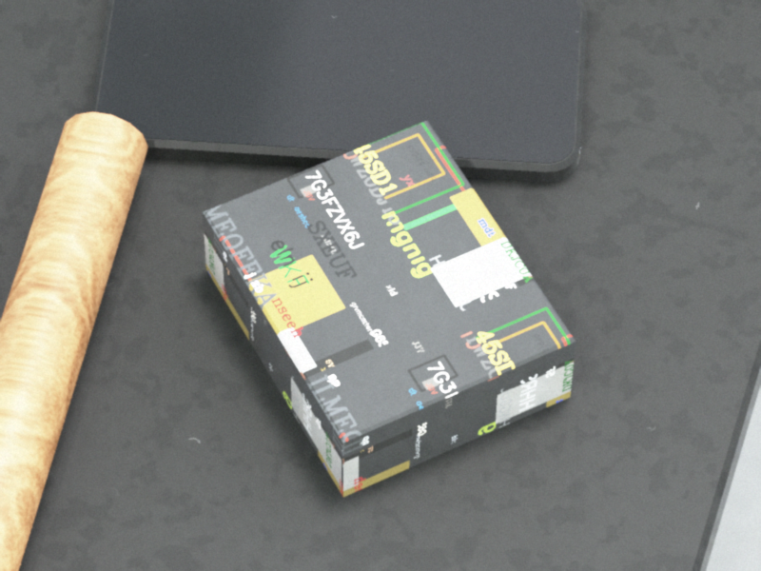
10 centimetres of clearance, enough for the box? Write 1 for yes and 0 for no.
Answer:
1
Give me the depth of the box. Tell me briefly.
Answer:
Around 86 centimetres.
